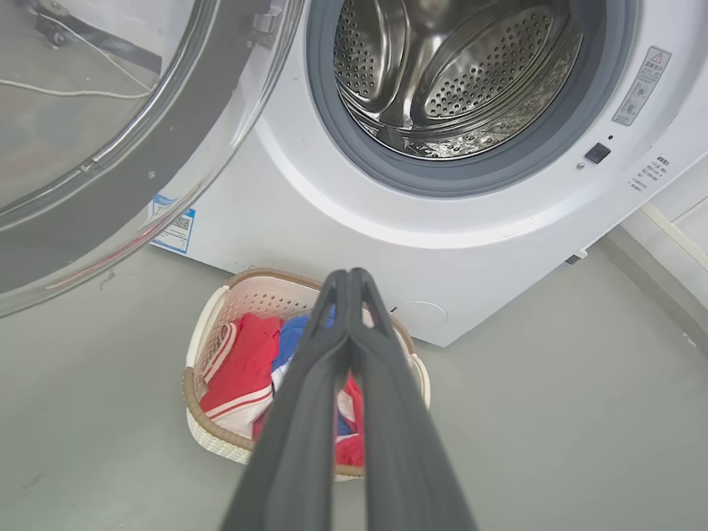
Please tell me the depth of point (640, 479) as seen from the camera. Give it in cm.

It's about 80.1 centimetres away.

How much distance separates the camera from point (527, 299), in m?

Point (527, 299) sits about 1.055 metres away.

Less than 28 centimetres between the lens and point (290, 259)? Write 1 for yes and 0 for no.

0

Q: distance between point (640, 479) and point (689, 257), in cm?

The distance is about 109.2 centimetres.

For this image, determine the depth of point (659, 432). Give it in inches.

36.6 inches or so.

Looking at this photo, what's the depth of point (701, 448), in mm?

I'd estimate 969 millimetres.

